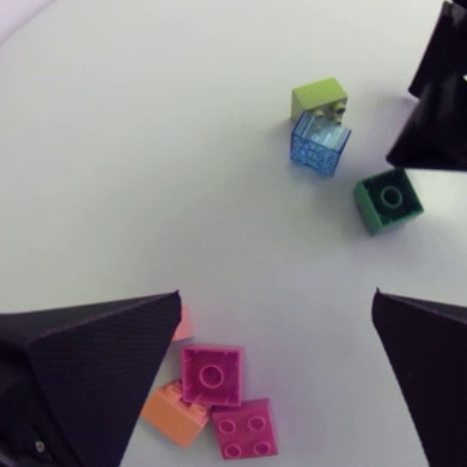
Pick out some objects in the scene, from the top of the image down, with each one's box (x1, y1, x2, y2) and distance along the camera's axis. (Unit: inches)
- lime green toy brick: [291, 77, 348, 123]; 7.0 in
- transparent blue toy brick: [291, 112, 351, 176]; 6.7 in
- green toy brick: [353, 169, 424, 234]; 6.9 in
- pink toy brick: [172, 306, 194, 341]; 6.4 in
- magenta toy brick: [181, 345, 242, 406]; 5.7 in
- orange toy brick: [141, 380, 208, 448]; 5.0 in
- magenta toy brick: [211, 399, 277, 460]; 5.3 in

